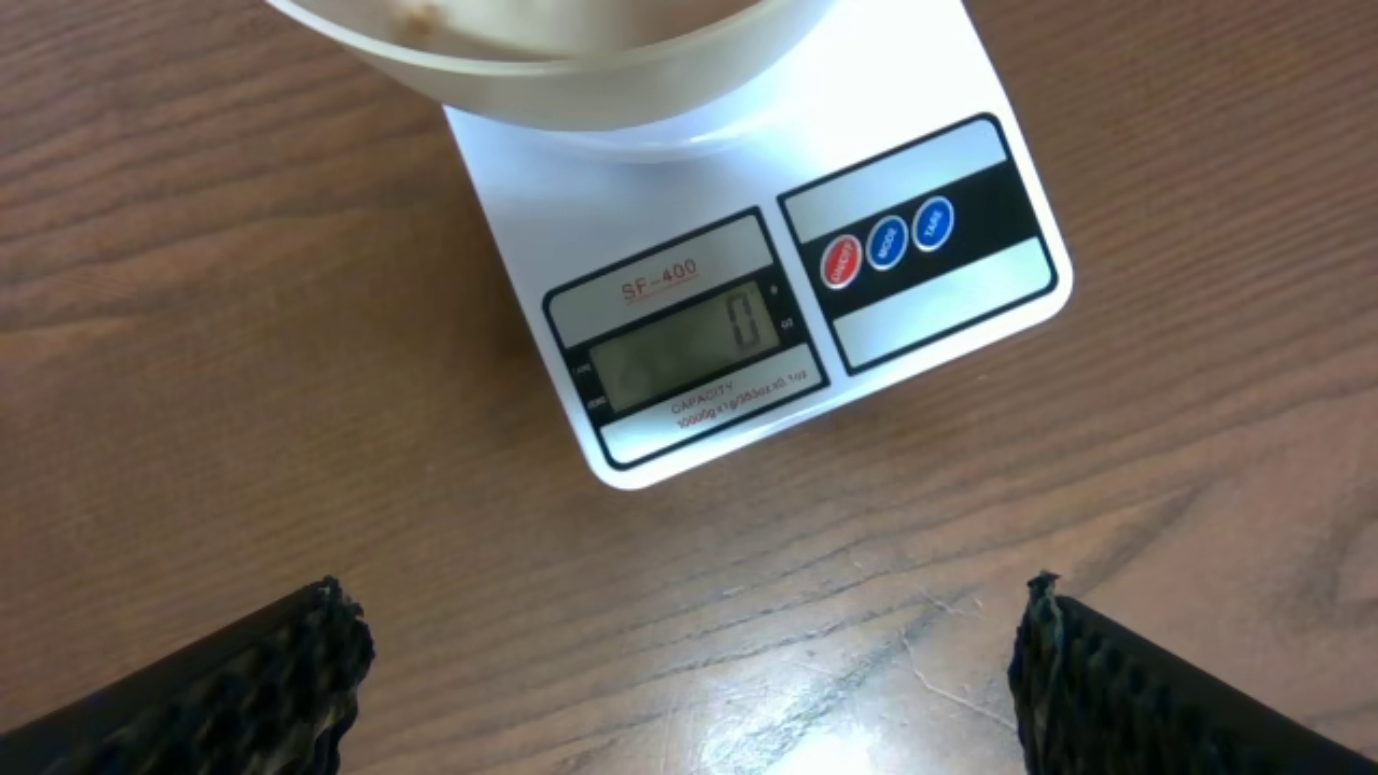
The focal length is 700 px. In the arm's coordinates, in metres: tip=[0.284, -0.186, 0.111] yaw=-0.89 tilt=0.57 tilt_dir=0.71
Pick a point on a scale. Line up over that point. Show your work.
Scale: pixel (782, 246)
Going straight down, the gripper lands at: (698, 542)
Offset right in the picture ≈ 0.024 m
Offset up in the picture ≈ 0.085 m
Picture right, in the arm's axes = (cos(yaw), sin(yaw)) = (cos(-0.89), sin(-0.89)) = (0.629, -0.777)
Picture up, in the arm's axes = (-sin(yaw), cos(yaw)) = (0.777, 0.629)
Move = offset right × picture right + offset up × picture up = 0.024 × (0.629, -0.777) + 0.085 × (0.777, 0.629) = (0.081, 0.035) m
Target = tip + move = (0.284, -0.186) + (0.081, 0.035) = (0.365, -0.151) m
Length of the move = √(0.081² + 0.035²) = 0.088 m
Lined up to begin with (within 0.02 m)? 0.088 ≥ 0.02, so no
